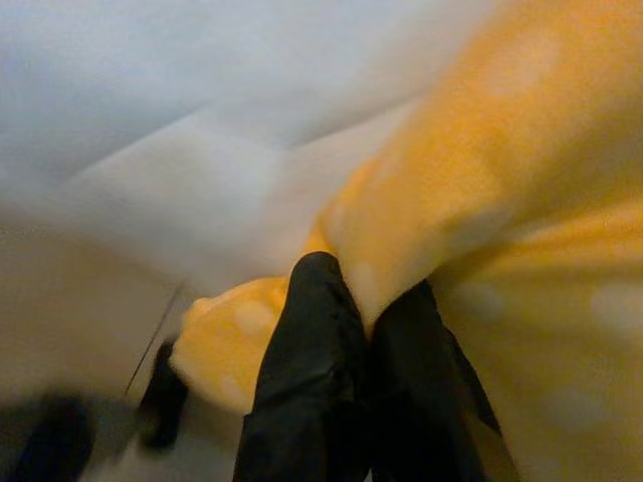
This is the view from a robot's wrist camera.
(1) Depth of the spot at (x=591, y=317) from the viewer? No need to be exact.
Solution: 3 in
(2) Depth of the spot at (x=600, y=292) from the viewer? No need to be exact.
Solution: 3 in
(3) Depth of the spot at (x=289, y=309) from the viewer? No need to be exact.
Solution: 3 in
(4) Depth of the spot at (x=570, y=260) from the viewer? No need to be exact.
Solution: 3 in
(5) Find the real distance, not the image one, between the spot at (x=600, y=292) and the spot at (x=289, y=309). No need to be exact.
Solution: 2 in
(6) Is the spot at (x=398, y=341) more than 6 in from where the picture was taken?
Solution: no
(7) Please estimate how far the spot at (x=464, y=198) lies from the spot at (x=570, y=260). No need to be exact.
Solution: 1 in
